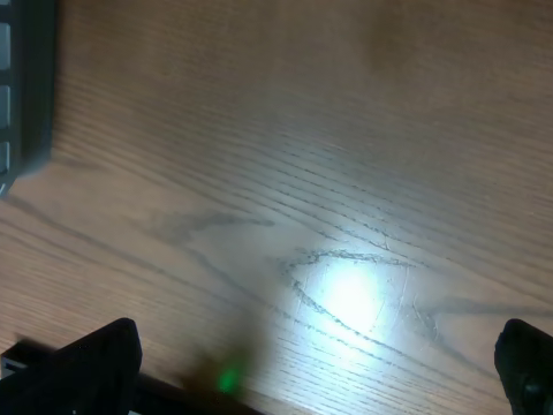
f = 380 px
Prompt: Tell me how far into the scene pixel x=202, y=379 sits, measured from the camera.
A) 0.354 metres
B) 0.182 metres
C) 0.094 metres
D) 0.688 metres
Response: A

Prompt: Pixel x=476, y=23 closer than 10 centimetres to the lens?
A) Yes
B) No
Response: B

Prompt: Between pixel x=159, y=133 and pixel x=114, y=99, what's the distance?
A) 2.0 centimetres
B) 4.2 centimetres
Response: B

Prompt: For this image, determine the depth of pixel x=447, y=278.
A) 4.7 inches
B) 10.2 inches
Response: B

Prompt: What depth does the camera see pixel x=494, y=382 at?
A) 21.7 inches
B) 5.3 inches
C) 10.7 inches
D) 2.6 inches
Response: C

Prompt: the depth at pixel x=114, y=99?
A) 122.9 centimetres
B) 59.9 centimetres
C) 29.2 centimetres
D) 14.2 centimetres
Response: C

